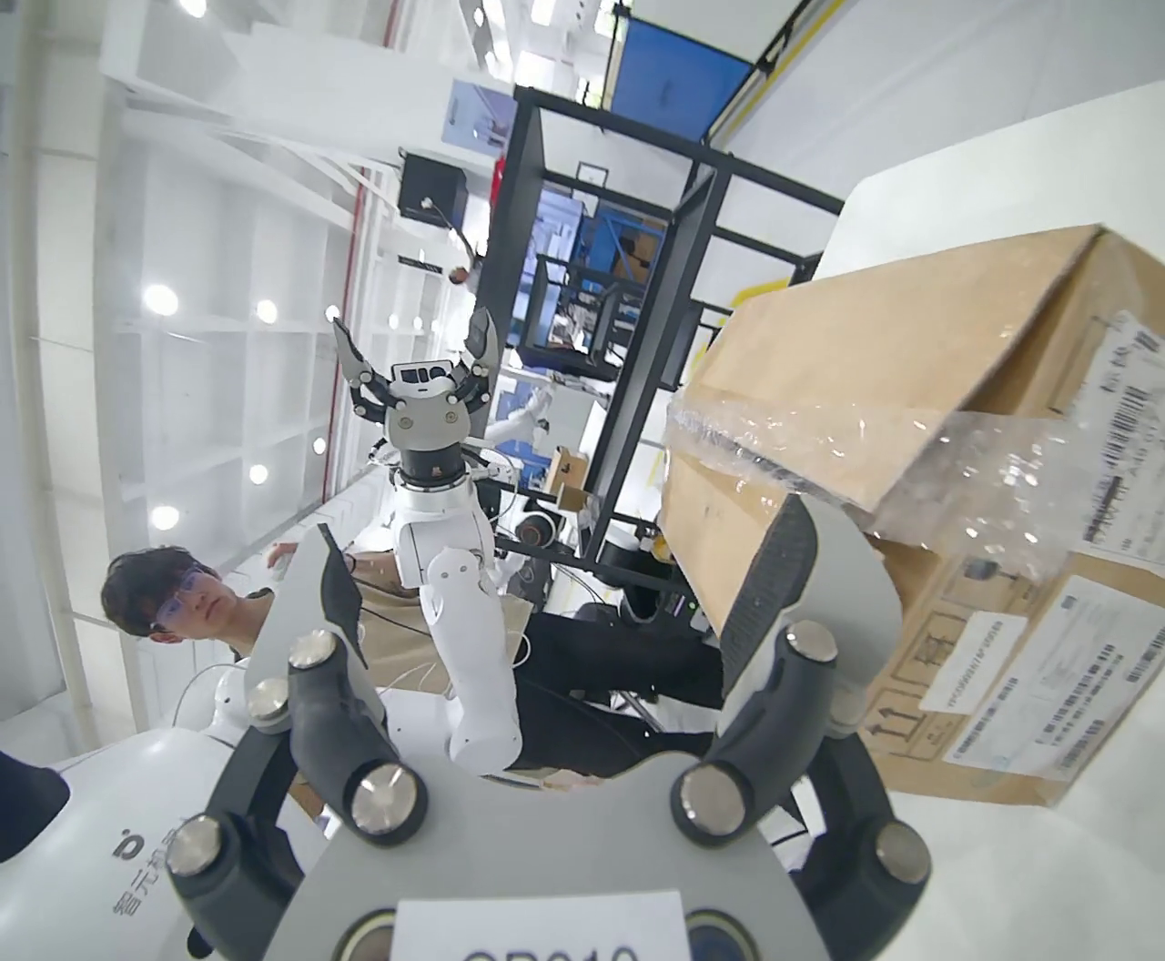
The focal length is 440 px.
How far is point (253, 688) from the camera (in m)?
0.07
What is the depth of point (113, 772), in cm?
32.7
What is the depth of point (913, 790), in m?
0.20
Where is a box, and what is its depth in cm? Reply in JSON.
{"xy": [835, 389], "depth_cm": 23.2}
